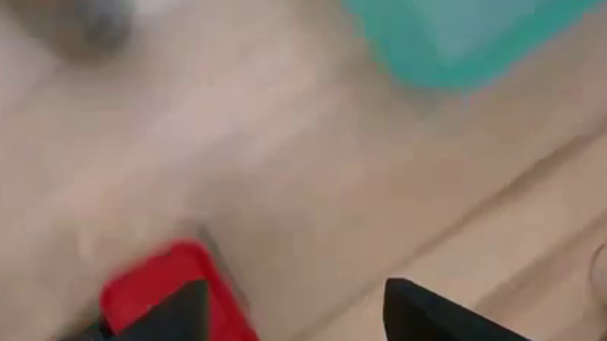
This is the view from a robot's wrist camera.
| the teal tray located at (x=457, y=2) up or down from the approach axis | Up. |
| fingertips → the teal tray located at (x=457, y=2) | 23.6 cm. |
